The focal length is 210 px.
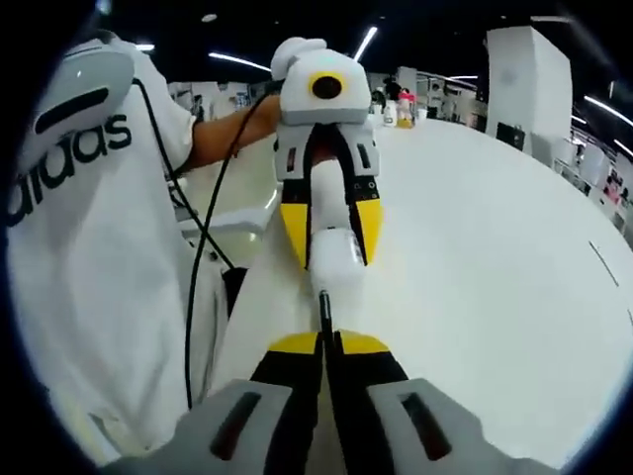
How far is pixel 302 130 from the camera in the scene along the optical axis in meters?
0.16

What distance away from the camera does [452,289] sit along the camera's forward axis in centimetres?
14.9

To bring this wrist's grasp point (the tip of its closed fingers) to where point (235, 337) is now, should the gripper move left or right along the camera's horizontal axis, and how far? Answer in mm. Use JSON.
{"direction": "left", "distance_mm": 78}

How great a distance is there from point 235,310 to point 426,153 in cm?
53.3

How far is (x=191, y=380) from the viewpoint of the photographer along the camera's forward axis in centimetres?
16.9

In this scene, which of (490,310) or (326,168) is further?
(326,168)

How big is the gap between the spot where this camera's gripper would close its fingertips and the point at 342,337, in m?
0.03

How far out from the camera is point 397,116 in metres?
0.76

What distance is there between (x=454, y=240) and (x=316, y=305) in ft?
0.52

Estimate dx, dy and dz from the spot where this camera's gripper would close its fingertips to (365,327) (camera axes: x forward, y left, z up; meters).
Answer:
(0.006, -0.015, -0.004)

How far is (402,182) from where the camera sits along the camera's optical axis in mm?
315

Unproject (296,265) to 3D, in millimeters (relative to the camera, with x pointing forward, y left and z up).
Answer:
(185, 28, -22)

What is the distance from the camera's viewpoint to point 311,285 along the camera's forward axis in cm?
16.7

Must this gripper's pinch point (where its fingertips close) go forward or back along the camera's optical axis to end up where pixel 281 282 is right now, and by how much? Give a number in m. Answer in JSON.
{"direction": "forward", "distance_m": 0.043}

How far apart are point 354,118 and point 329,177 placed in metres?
0.19

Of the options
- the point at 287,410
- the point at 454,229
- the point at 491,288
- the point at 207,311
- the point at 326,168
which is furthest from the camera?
the point at 326,168

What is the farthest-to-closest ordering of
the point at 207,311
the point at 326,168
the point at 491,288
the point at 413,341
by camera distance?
the point at 326,168, the point at 207,311, the point at 491,288, the point at 413,341

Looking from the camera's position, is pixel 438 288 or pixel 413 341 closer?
pixel 413 341

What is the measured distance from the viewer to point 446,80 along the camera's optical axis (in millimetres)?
3795

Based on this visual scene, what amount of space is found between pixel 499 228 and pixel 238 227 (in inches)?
18.17

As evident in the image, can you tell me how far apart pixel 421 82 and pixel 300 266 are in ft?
22.60

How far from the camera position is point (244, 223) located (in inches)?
16.03

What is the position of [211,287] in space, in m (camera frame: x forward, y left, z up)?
(0.283, 0.181, -0.072)

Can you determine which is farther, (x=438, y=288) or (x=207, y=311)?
(x=207, y=311)

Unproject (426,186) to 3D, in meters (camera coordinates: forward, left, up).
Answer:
(0.303, -0.159, 0.088)

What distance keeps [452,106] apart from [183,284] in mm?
6578

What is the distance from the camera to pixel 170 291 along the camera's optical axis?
18.5 cm
